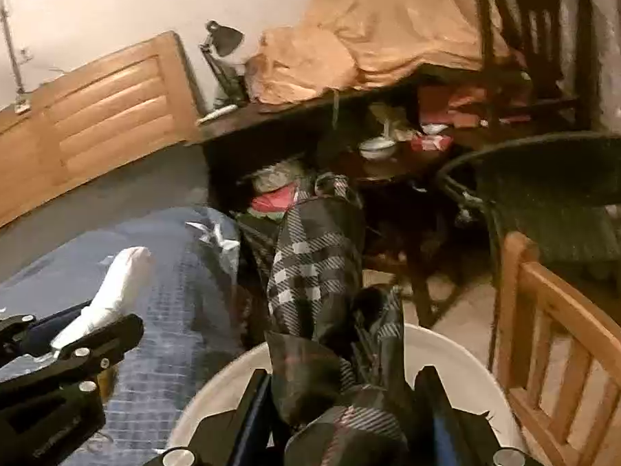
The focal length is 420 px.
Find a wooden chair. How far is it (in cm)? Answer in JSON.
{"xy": [579, 367], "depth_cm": 35.1}
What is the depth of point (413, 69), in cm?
117.9
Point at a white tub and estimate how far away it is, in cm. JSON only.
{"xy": [221, 394], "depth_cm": 33.2}
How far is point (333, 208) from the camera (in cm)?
13.2
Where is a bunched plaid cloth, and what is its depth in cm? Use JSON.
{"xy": [331, 353], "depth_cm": 11.1}
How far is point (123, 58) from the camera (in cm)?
158.2
